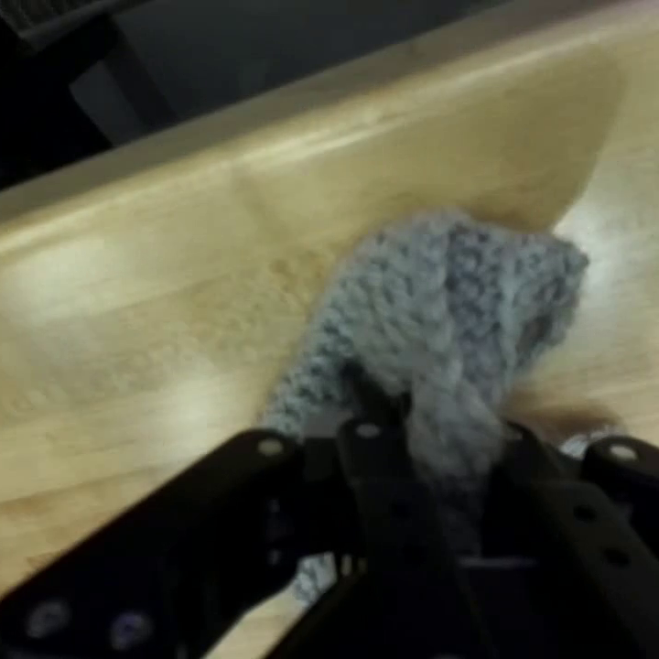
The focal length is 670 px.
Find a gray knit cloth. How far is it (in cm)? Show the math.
Location: (448, 303)
Edge pixels: (314, 316), (506, 394)
Apparent size = sqrt((506 - 314)^2 + (394 - 316)^2) = 207 px
Real size: about 4.4 cm
Distance from the camera = focal length * real size / apparent size = 670 * 4.4 / 207 = 14.2 cm
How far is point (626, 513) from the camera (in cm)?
11.3
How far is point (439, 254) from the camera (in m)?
0.131
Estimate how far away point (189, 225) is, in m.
0.152
